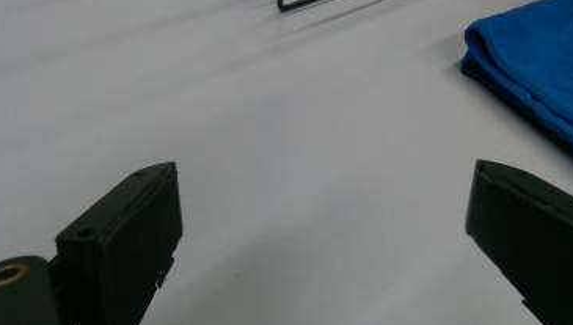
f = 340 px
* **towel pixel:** [558, 55]
